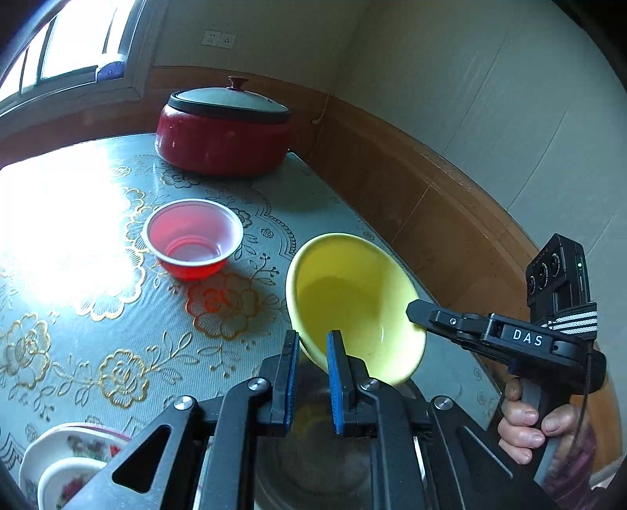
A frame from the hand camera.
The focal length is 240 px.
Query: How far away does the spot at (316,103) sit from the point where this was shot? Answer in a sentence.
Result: Measured from the camera, the spot at (316,103) is 48.8 in away.
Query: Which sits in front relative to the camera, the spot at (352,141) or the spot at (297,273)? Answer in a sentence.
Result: Between the spot at (352,141) and the spot at (297,273), the one closer to the camera is the spot at (297,273).
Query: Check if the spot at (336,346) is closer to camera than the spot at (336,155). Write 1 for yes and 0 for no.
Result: 1
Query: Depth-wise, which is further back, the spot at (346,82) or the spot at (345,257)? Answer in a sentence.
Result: Between the spot at (346,82) and the spot at (345,257), the one lying at greater depth is the spot at (346,82).
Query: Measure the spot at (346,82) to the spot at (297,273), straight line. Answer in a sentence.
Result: Measured point to point, the spot at (346,82) and the spot at (297,273) are 59.7 in apart.
